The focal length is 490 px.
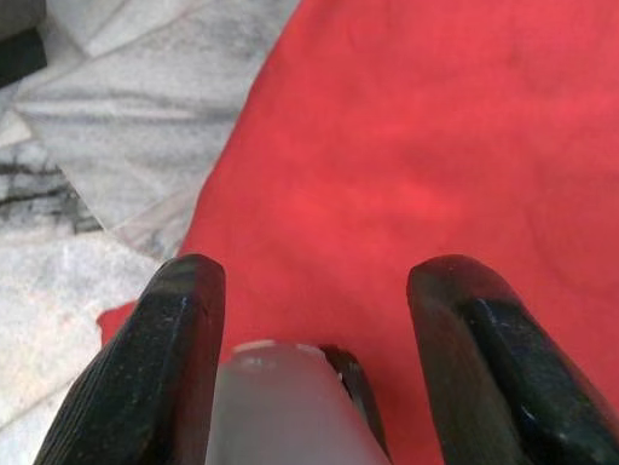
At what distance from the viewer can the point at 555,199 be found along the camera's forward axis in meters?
0.22

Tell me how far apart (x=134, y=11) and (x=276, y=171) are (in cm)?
63.4

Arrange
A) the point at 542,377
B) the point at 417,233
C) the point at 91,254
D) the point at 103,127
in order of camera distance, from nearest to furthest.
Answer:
the point at 542,377 < the point at 417,233 < the point at 91,254 < the point at 103,127

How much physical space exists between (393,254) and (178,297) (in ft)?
0.64

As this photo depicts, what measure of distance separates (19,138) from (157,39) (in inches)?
10.03

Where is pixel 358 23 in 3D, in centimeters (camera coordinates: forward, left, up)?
(26.1, -2.5, 10.9)

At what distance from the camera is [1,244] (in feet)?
1.89

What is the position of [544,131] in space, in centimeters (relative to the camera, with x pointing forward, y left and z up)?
(21.7, -10.1, 4.3)

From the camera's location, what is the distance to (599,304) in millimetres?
217

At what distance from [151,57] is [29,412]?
51.5cm

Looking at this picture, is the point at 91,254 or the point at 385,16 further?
the point at 91,254

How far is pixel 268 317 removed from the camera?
0.31 metres

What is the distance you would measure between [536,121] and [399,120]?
0.06m

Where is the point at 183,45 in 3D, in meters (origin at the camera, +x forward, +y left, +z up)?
(0.747, 0.194, 0.285)

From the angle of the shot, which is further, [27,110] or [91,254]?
[27,110]

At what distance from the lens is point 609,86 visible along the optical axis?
0.681 ft

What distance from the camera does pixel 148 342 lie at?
64 mm

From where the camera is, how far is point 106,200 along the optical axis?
613 mm

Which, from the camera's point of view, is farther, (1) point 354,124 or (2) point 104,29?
(2) point 104,29

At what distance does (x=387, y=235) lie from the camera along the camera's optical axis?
25.6cm

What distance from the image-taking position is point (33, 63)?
691mm

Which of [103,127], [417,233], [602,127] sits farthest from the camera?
[103,127]

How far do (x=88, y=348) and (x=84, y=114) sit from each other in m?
0.34
